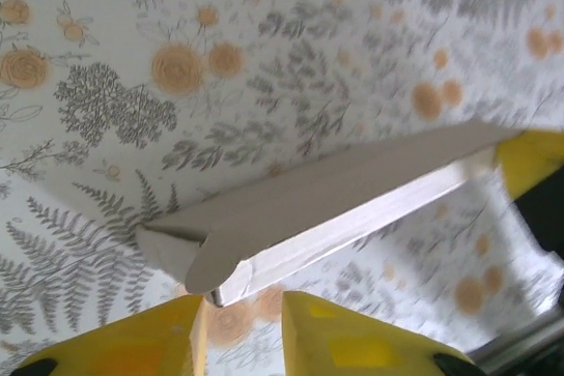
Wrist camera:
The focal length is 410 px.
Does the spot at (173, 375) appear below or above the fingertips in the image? below
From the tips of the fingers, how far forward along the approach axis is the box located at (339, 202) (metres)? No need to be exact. 0.09
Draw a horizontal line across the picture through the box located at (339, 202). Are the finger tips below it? yes
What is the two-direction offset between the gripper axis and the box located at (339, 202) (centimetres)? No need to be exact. right by 5; down by 3
